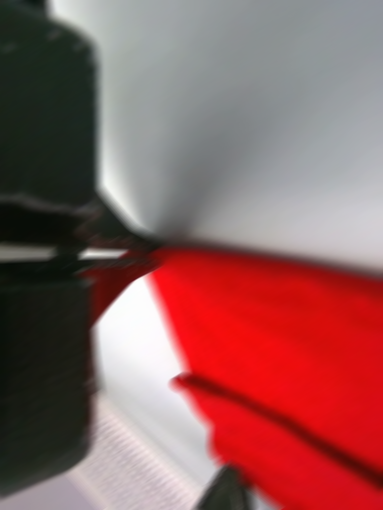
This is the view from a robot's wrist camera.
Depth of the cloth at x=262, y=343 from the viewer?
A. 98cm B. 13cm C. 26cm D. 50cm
B.
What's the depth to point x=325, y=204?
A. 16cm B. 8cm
B.
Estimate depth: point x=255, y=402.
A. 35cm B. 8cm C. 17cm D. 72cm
C.
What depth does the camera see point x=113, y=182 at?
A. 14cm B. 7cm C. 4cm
A.
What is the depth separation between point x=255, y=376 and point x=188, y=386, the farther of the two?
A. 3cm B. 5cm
B.
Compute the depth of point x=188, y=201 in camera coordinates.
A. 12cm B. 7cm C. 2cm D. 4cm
A.
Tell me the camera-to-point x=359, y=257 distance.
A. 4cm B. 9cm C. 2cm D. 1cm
B.
